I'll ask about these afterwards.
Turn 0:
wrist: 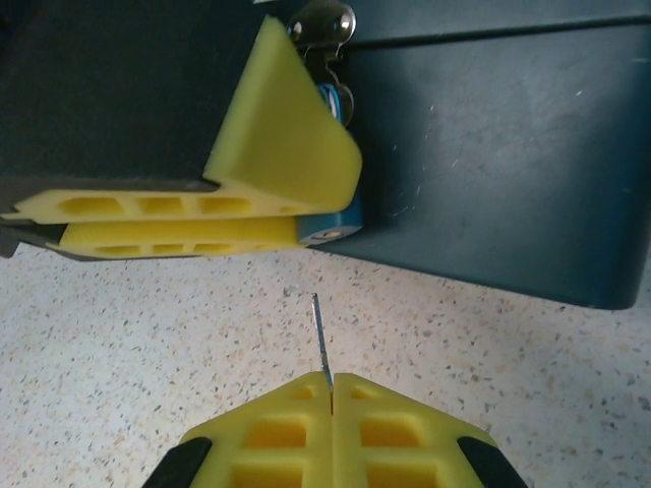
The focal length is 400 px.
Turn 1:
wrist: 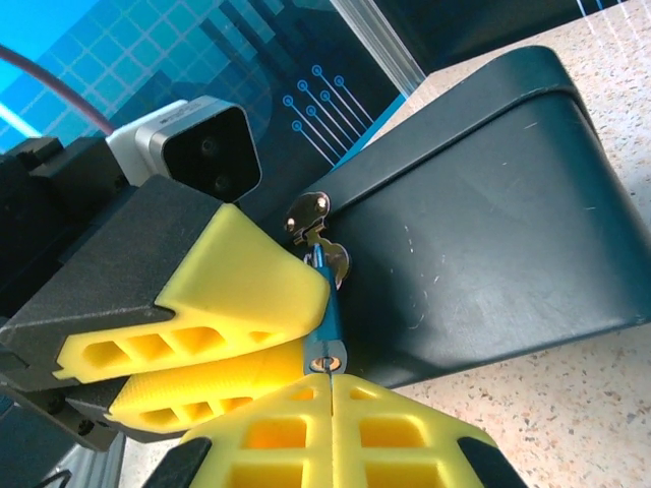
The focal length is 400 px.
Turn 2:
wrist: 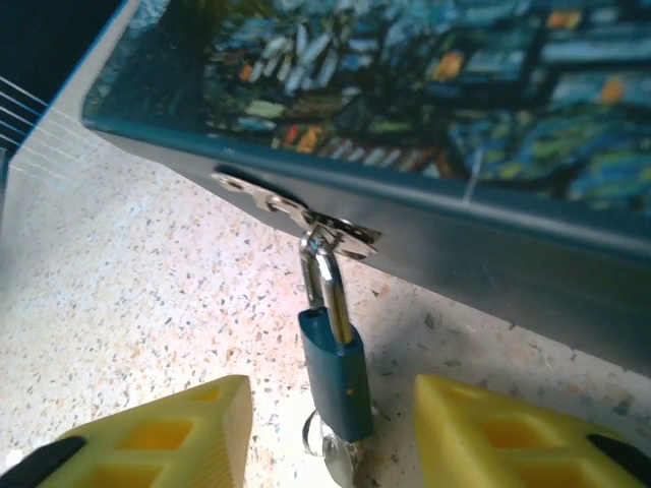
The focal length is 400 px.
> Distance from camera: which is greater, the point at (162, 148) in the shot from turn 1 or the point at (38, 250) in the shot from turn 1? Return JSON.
{"result": "point at (162, 148) in the shot from turn 1"}
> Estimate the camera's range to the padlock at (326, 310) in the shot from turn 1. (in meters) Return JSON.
{"result_m": 0.103}
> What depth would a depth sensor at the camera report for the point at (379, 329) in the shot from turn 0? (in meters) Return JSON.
{"result_m": 0.198}
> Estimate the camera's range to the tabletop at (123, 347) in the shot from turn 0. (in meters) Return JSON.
{"result_m": 0.248}
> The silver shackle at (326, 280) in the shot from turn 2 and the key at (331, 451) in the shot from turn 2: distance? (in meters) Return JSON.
{"result_m": 0.057}
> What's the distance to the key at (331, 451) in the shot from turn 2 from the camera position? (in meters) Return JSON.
{"result_m": 0.110}
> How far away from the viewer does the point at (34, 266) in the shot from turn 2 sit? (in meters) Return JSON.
{"result_m": 0.309}
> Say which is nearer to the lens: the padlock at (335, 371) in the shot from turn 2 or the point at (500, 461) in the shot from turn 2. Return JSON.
{"result": "point at (500, 461) in the shot from turn 2"}
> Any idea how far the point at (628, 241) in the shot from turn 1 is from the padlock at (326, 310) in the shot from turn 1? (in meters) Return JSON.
{"result_m": 0.068}
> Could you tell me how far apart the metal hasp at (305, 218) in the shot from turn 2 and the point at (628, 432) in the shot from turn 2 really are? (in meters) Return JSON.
{"result_m": 0.077}
